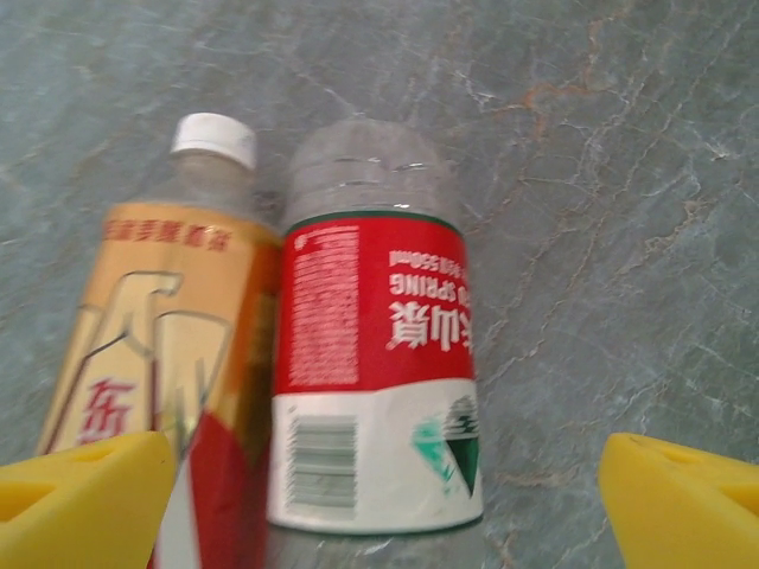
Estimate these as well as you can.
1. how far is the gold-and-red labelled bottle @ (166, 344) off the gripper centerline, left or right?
For the gold-and-red labelled bottle @ (166, 344): 6.4 cm left.
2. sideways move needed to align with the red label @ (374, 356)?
That's 0.3 cm left.
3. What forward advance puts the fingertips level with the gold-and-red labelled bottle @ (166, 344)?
Approximately 4.4 cm.
